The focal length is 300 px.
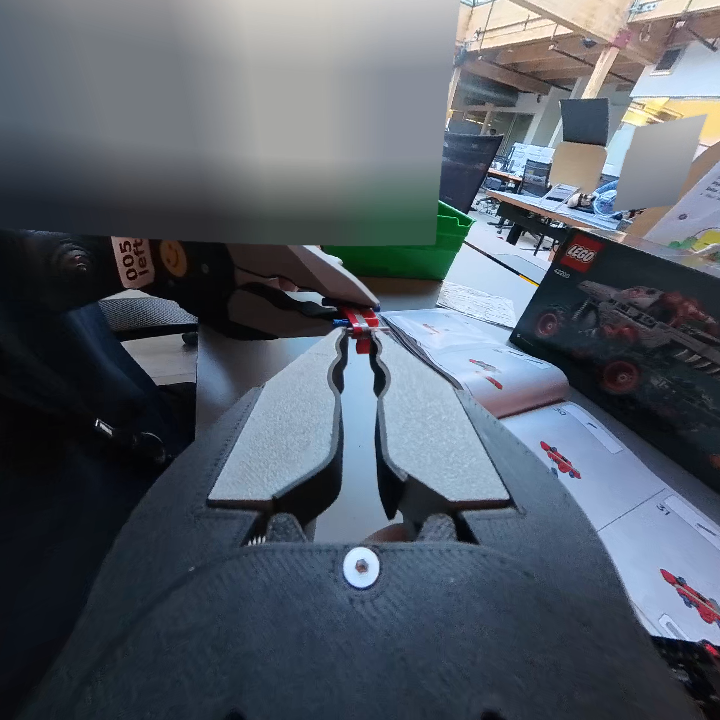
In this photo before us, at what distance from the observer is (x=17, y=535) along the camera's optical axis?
0.137 m

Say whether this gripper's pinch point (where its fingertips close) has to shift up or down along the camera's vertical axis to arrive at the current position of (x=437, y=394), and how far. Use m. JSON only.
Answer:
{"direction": "down", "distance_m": 0.025}

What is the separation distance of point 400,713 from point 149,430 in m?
0.251

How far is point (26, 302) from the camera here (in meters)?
0.141

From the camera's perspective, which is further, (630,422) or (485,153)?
(485,153)

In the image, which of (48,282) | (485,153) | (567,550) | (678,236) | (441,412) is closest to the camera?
(567,550)

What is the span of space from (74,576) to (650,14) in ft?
26.815

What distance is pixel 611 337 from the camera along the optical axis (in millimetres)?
292

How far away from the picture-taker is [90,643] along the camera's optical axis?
4.5 cm

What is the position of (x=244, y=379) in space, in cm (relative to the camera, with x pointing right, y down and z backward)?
(-9.8, 1.7, -25.7)

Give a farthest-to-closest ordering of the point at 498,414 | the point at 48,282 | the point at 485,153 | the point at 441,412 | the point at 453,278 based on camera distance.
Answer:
the point at 485,153 → the point at 453,278 → the point at 498,414 → the point at 48,282 → the point at 441,412

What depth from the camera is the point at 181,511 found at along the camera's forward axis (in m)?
0.062

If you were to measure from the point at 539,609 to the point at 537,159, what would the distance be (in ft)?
19.980

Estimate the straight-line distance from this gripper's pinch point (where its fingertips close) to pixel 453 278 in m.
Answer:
0.443

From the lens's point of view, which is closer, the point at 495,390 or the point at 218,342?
the point at 495,390

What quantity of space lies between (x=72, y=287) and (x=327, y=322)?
0.130 metres

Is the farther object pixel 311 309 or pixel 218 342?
pixel 218 342

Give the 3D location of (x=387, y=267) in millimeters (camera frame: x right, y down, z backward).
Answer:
(43, -145, -473)

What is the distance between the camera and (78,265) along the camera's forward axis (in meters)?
0.155

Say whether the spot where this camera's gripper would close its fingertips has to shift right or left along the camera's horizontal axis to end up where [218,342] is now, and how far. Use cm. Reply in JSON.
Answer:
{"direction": "left", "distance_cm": 13.5}

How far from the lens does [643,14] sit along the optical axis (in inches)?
180.78

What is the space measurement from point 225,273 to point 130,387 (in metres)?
0.121

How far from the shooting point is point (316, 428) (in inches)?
3.19

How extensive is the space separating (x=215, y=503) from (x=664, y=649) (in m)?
0.218

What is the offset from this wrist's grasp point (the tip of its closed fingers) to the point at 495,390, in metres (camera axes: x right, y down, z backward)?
(0.120, 0.041, -0.114)

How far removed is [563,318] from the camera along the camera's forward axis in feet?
1.077

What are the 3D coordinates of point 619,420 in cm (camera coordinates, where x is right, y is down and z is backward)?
(25.6, 5.9, -29.8)
